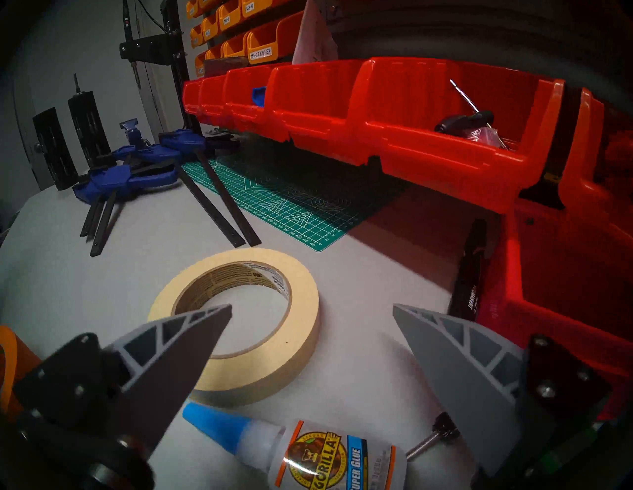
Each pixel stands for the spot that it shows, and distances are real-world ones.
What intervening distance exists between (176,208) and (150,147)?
0.301 meters

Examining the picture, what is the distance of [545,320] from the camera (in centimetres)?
7.6

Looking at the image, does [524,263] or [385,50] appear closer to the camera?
[524,263]

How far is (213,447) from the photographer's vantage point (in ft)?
0.350

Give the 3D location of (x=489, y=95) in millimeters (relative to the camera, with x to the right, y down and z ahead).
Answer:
(161, -134, 185)

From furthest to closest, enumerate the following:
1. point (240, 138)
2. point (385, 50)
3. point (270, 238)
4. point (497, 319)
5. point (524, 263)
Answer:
point (240, 138), point (385, 50), point (270, 238), point (524, 263), point (497, 319)

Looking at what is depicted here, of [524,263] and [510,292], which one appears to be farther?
[524,263]

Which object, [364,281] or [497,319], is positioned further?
[364,281]

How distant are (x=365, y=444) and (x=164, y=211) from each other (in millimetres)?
349

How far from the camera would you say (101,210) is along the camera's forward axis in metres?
0.336

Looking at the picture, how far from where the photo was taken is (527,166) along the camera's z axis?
8.4 cm

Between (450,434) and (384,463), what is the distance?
40 mm

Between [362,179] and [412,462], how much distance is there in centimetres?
33.5

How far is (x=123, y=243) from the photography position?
0.864 ft

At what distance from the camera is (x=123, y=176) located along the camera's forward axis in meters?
0.351

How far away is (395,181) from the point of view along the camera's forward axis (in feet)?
1.143

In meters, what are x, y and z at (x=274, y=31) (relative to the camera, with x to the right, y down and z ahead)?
(-0.065, -0.360, 0.358)

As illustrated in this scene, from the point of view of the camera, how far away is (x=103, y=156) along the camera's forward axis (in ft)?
1.323

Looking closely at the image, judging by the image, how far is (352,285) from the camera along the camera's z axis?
19.4 cm

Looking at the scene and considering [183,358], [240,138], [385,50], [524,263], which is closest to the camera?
[183,358]

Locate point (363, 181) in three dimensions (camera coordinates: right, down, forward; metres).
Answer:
(0.076, -0.091, 0.352)

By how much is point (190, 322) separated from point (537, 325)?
0.444 feet

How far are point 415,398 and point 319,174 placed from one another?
33.0 cm
